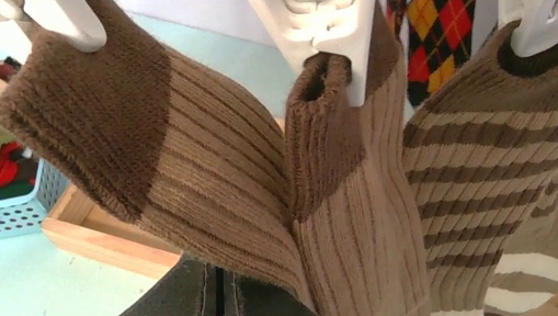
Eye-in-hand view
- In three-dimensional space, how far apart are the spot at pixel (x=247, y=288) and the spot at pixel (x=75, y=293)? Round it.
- 51 centimeters.
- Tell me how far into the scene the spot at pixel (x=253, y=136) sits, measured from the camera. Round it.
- 10 centimeters.
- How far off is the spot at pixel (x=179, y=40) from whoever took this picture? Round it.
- 84 centimeters.
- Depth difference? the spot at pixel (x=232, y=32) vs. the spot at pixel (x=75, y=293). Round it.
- 30 centimeters.
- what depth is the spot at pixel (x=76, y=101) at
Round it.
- 8 centimeters.
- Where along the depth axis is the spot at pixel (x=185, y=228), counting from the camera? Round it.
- 9 centimeters.
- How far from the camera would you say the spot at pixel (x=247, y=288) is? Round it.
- 9 centimeters.
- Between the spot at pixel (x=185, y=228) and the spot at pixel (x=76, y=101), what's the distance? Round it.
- 3 centimeters.
